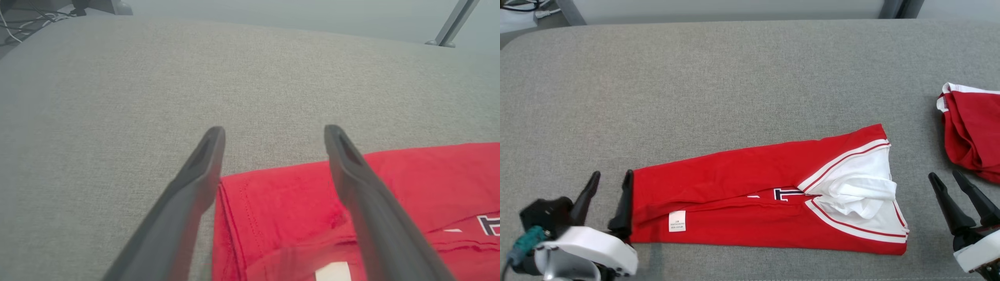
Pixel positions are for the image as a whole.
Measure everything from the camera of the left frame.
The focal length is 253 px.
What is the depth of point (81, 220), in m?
0.19
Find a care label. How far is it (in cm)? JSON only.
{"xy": [333, 275], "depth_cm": 18.0}
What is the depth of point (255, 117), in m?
0.28
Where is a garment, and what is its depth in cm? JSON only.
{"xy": [413, 185], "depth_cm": 23.6}
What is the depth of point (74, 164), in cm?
22.0
